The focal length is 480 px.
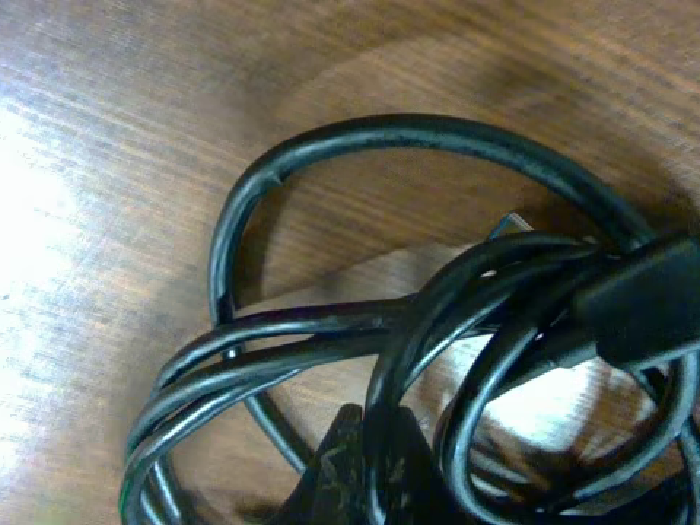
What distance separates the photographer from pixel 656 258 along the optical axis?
7.0cm

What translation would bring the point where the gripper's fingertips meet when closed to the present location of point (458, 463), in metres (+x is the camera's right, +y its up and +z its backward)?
(0.017, -0.008, -0.003)

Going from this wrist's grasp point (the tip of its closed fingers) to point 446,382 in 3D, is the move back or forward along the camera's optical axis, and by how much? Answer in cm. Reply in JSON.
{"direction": "forward", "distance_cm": 3.0}

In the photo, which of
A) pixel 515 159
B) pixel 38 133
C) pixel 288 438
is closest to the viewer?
pixel 515 159

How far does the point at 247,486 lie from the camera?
0.481 feet

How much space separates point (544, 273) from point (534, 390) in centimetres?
5.0

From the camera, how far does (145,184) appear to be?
0.110m

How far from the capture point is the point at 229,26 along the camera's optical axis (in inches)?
3.72

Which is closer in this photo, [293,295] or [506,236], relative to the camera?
[506,236]

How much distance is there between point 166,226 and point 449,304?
2.67 inches

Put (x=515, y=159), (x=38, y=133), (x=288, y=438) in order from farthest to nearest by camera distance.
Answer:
1. (x=288, y=438)
2. (x=38, y=133)
3. (x=515, y=159)

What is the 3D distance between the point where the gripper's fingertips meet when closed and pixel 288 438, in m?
0.046

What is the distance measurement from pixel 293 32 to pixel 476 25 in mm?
36

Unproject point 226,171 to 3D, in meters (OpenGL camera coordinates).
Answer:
(-0.027, 0.020, -0.107)

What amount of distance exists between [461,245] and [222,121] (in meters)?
0.059

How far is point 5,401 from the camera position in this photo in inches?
5.51

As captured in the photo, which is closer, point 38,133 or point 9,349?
point 38,133

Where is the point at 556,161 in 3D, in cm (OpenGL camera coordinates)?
(3.9, 1.9, -8.6)

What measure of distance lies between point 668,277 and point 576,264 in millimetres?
19

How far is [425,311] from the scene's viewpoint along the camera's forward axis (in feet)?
0.297

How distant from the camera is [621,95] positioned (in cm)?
9.2

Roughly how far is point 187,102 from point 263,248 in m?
0.035

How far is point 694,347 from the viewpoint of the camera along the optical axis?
0.069 m

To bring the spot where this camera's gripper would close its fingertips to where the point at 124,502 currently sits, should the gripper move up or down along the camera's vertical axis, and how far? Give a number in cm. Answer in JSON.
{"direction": "down", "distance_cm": 3.3}

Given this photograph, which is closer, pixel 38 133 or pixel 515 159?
pixel 515 159

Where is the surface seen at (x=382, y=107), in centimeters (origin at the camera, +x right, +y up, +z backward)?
(0.7, 3.2, -9.8)

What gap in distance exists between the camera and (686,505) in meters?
0.117
